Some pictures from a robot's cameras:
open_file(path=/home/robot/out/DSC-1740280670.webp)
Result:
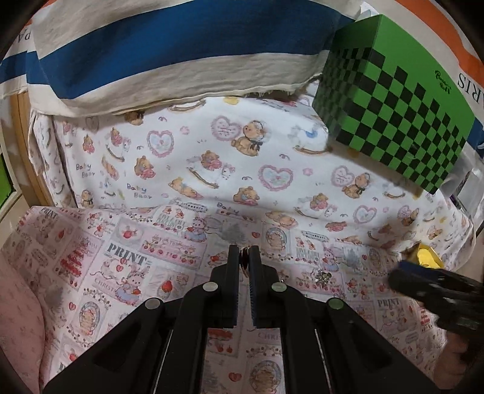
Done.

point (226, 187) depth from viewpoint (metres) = 0.212
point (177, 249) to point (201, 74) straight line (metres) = 0.176
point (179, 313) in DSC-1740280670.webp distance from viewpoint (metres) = 0.061
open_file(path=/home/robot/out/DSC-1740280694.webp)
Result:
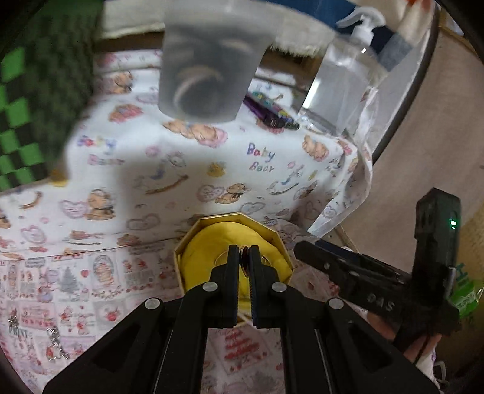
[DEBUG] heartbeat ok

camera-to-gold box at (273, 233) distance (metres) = 0.211
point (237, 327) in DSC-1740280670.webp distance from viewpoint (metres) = 0.138
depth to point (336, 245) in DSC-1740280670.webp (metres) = 0.236
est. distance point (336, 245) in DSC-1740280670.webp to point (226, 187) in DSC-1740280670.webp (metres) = 0.175
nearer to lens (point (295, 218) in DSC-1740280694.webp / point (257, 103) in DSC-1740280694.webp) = point (257, 103) in DSC-1740280694.webp
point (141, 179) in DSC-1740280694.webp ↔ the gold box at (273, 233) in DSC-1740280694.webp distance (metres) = 0.151
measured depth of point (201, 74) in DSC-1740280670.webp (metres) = 0.131
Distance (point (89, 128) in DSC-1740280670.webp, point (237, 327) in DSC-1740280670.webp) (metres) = 0.311
